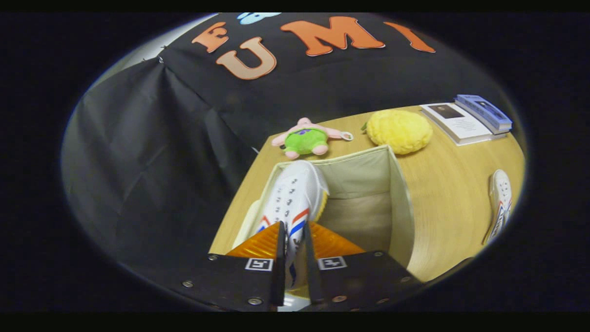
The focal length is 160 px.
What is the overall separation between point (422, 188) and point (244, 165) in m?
0.940

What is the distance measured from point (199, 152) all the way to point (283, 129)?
492 millimetres

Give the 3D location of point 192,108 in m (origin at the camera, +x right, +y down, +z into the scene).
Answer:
(-0.567, -0.367, 0.701)

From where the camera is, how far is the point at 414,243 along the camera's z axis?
7.28 inches

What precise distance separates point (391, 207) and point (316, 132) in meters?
0.300

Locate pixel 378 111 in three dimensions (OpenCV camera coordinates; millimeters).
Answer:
(227, -171, 373)

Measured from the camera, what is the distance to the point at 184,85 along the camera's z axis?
629 mm

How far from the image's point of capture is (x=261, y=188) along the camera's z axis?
19.28 inches

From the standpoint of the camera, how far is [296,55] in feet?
1.706

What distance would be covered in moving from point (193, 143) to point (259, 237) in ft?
2.739

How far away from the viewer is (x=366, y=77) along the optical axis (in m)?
0.538

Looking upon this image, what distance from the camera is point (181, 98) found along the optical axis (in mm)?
635

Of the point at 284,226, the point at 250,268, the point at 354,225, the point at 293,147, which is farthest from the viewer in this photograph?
the point at 293,147

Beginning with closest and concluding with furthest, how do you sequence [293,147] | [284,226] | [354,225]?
1. [284,226]
2. [354,225]
3. [293,147]

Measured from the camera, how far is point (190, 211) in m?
0.651

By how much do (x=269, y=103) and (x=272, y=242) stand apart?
77.9cm

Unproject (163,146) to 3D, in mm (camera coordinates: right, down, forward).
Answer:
(-621, -110, 566)

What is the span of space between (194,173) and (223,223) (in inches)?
17.30

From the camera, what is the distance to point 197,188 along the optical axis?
719 mm

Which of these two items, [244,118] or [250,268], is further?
[244,118]

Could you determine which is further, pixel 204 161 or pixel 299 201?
pixel 204 161

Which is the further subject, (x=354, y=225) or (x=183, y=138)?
(x=183, y=138)

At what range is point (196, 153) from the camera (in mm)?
743
